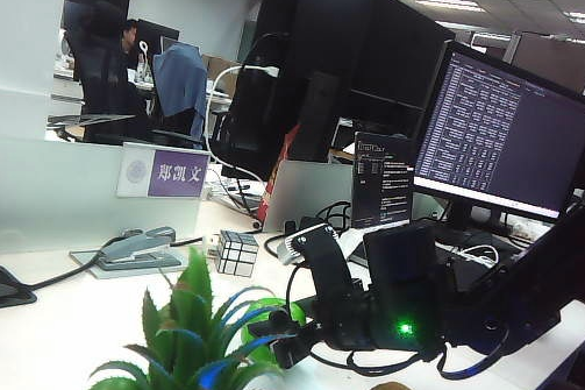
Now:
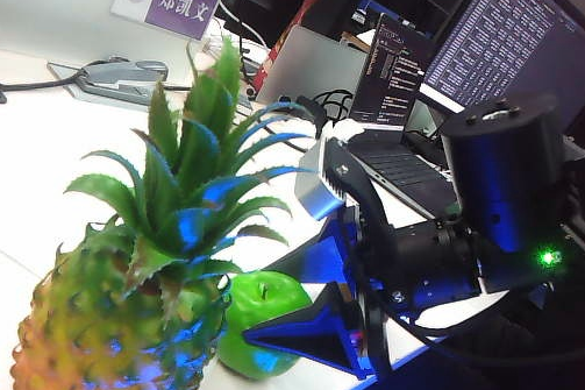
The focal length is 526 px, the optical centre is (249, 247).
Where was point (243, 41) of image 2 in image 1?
[241, 182]
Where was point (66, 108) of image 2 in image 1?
[90, 293]
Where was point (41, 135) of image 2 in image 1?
[71, 323]
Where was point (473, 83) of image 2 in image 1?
[464, 164]
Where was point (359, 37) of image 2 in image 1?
[346, 151]
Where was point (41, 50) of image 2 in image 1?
[62, 242]
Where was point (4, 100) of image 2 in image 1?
[35, 299]
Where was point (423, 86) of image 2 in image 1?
[417, 179]
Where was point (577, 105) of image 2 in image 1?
[573, 157]
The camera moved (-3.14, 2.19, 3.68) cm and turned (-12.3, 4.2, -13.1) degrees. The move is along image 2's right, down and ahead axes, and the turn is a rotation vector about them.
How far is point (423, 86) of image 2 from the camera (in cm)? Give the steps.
Same point in image 1: (417, 179)
Lens distortion: small
With the camera's turn undone = (417, 179) rotated by (12.3, -4.2, 13.1) degrees = (406, 100)
Parallax in x = 406 - 423 = -17 px
Pixels from centre = 406 - 249 = 157 px
Depth = (focal length × move right - pixels from centre × move ahead) / parallax = (526 × (-3.14) - 157 × 3.68) / (-17) = (-1651.64 - 577.76) / (-17) = -2229.4 / (-17) = 131.1 cm
